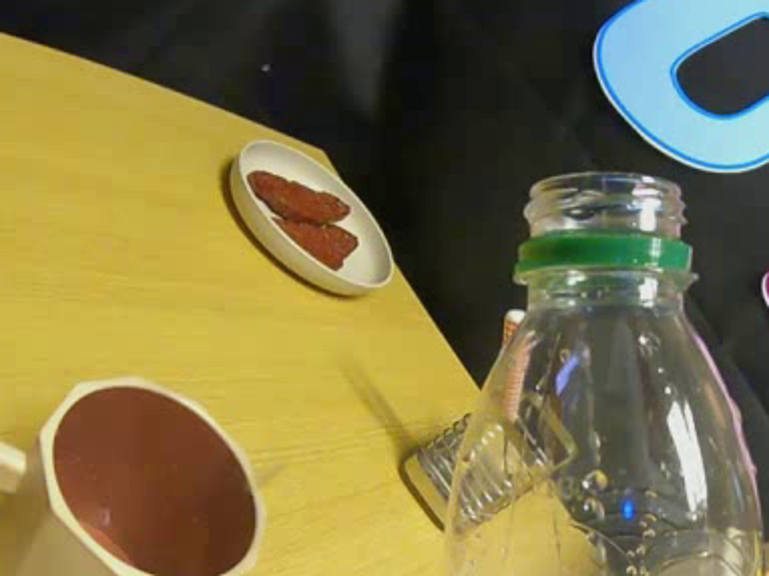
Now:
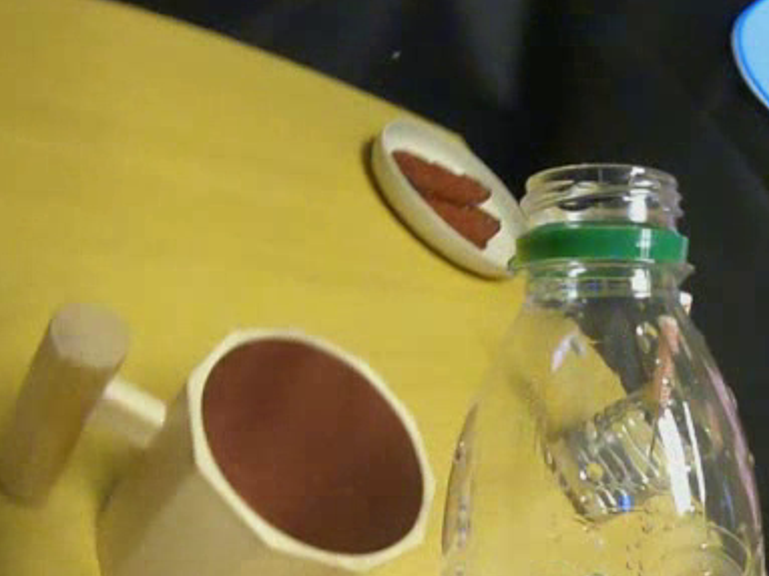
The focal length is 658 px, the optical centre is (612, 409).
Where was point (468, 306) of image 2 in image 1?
[327, 326]
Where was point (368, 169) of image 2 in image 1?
[225, 192]
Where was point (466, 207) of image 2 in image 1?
[324, 226]
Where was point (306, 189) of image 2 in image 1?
[165, 216]
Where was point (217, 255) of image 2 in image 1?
[81, 289]
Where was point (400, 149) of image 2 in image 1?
[258, 170]
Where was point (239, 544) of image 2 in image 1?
[95, 575]
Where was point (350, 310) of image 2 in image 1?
[212, 336]
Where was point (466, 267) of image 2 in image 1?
[322, 288]
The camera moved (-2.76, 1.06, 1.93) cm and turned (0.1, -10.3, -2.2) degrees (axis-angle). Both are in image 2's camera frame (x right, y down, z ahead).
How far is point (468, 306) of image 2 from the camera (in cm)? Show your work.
In image 1: (327, 326)
Lens distortion: too large to triangulate
Estimated depth: about 53.7 cm
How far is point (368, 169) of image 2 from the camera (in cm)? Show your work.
In image 1: (225, 192)
Lens distortion: too large to triangulate
Estimated depth: about 58.5 cm
